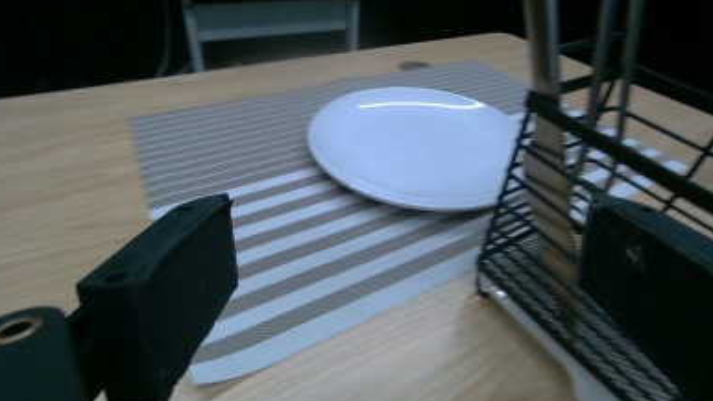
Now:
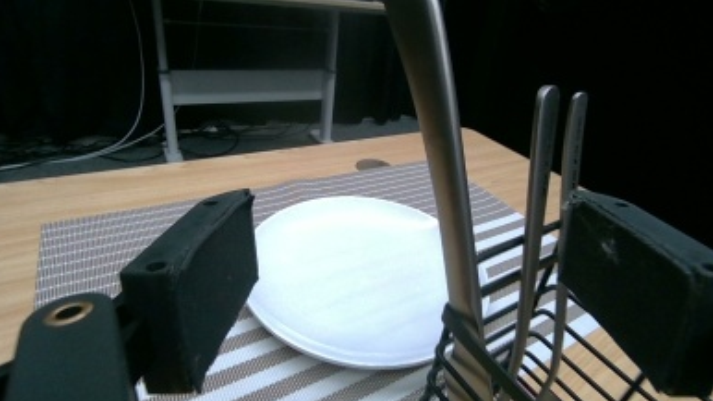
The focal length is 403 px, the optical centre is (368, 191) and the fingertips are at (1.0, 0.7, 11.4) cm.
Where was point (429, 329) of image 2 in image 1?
[489, 183]
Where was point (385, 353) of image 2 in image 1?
[454, 199]
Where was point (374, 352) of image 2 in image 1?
[442, 199]
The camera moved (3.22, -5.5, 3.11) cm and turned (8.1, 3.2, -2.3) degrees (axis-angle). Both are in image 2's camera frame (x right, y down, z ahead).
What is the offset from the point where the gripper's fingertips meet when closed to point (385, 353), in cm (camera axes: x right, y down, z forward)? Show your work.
Same point in image 1: (454, 199)
Lens distortion: small
Without the rotation = (454, 199) rotated by (-8.1, -3.2, 2.3) degrees = (430, 259)
Parallax in y = 259 - 353 = -94 px
Pixels from centre = 259 - 191 = 68 px
Depth = (focal length · move down - pixels from centre · move ahead) / parallax = (403 · (-5.5) - 68 · 3.11) / (-94) = (-2216.5 - 211.48) / (-94) = -2427.98 / (-94) = 25.8 cm
Right of the camera = (x - centre x) · depth / focal length = (385 - 368) · 25.8 / 403 = 1.1 cm
Down from the camera = (y - centre y) · depth / focal length = (353 - 191) · 25.8 / 403 = 10.4 cm
Offset = (right, down, depth) - fingertips = (1.1, 10.4, 25.8) - (1.0, 0.7, 11.4) = (0.1, 9.7, 14.4) cm
Would the fingertips close on that exact spot? no
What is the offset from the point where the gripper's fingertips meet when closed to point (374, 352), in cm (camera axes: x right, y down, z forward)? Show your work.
Same point in image 1: (442, 199)
Lens distortion: small
Without the rotation = (442, 199) rotated by (-8.1, -3.2, 2.3) degrees = (418, 259)
Parallax in y = 259 - 352 = -93 px
Pixels from centre = 259 - 191 = 68 px
Depth = (focal length · move down - pixels from centre · move ahead) / parallax = (403 · (-5.5) - 68 · 3.11) / (-93) = (-2216.5 - 211.48) / (-93) = -2427.98 / (-93) = 26.1 cm
Right of the camera = (x - centre x) · depth / focal length = (374 - 368) · 26.1 / 403 = 0.4 cm
Down from the camera = (y - centre y) · depth / focal length = (352 - 191) · 26.1 / 403 = 10.4 cm
Offset = (right, down, depth) - fingertips = (0.4, 10.4, 26.1) - (1.0, 0.7, 11.4) = (-0.6, 9.7, 14.7) cm
Would the fingertips close on that exact spot? no
